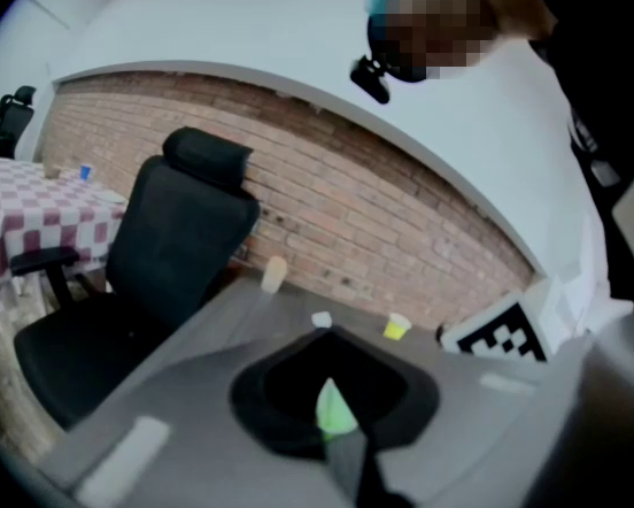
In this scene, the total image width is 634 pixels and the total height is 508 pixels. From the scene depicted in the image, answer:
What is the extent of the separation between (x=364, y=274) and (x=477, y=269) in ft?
2.116

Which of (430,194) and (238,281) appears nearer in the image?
(238,281)

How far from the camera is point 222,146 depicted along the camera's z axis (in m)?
0.448

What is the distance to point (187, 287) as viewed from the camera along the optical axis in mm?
464

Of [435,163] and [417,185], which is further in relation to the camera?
[417,185]

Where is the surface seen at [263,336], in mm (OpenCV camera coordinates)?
(-107, 165, 326)

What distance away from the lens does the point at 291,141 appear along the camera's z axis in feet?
1.816

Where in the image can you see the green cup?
(332, 406)

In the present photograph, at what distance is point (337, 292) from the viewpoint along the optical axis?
668mm

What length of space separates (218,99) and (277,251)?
0.673 metres

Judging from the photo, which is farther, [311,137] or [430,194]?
[430,194]

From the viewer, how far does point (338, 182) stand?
59.1 cm

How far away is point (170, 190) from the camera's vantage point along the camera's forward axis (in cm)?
44.6

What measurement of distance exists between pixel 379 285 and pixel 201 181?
74.9 centimetres

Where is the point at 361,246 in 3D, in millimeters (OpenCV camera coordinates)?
(167, -27, 640)

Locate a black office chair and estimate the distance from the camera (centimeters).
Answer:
(176, 256), 44.9 centimeters

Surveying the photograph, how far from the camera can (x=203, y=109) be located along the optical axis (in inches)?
19.66

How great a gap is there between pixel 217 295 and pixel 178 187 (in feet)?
1.251

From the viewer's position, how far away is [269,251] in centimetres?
62.4
